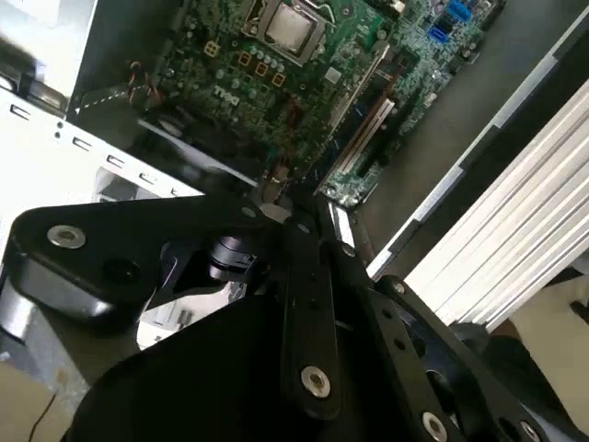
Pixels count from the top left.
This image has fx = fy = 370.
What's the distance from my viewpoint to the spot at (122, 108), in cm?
Roughly 29.2 cm from the viewpoint.

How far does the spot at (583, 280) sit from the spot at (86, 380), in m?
Estimated: 1.984 m.

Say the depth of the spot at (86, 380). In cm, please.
5.7 cm from the camera.

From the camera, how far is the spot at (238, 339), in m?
0.074 m or so.

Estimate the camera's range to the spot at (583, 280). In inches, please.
Somewhere near 61.2 in.

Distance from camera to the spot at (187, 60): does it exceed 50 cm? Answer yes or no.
No.

